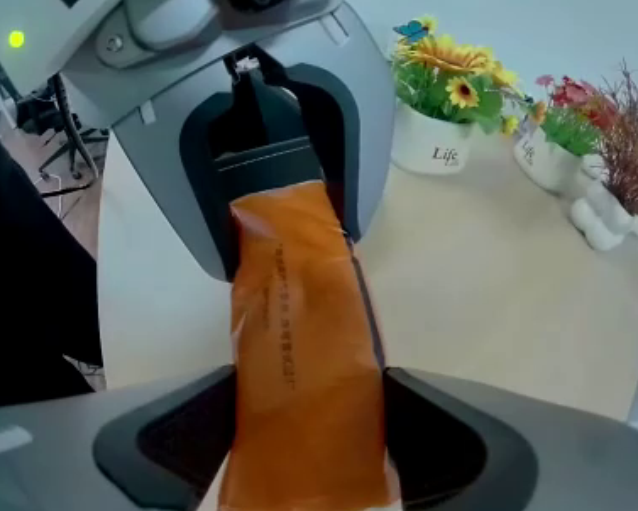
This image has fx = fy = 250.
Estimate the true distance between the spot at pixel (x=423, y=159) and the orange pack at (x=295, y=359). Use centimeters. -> 30.1cm.
